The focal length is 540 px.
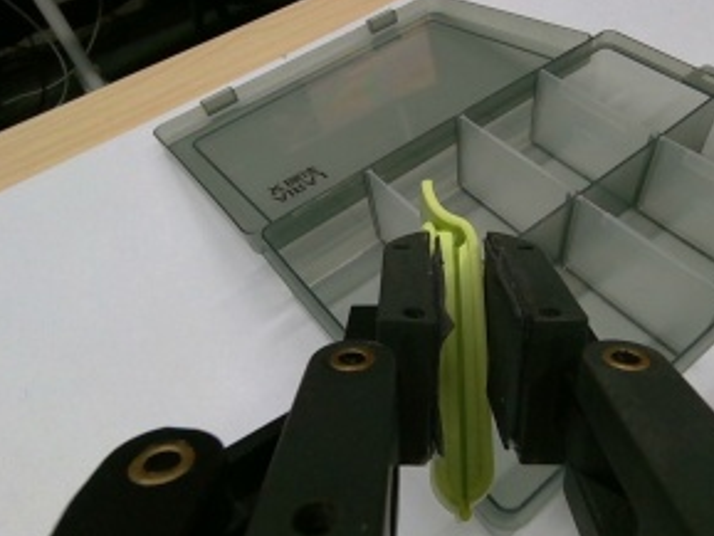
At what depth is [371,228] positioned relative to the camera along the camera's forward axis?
23.8 cm

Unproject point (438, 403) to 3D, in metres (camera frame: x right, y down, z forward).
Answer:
(0.013, 0.022, 0.086)

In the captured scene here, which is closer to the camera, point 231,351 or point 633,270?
point 633,270

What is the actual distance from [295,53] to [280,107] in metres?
0.061

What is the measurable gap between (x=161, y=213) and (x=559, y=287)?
235 mm

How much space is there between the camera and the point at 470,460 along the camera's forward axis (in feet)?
0.283

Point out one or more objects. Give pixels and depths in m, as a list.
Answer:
- thin yellow-green clip (458, 354): 0.092 m

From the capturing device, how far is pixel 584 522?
0.234ft

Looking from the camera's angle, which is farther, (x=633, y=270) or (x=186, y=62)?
(x=186, y=62)

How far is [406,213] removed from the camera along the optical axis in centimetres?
20.0

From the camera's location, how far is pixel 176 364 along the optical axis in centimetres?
22.1

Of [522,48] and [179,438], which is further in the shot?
[522,48]

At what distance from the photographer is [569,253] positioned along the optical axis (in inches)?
8.16

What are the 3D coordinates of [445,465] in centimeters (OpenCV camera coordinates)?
(1.5, 3.3, 8.7)

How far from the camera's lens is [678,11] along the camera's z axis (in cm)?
32.2

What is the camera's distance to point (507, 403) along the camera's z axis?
81 mm

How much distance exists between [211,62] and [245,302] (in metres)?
0.230

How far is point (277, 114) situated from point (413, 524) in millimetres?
224
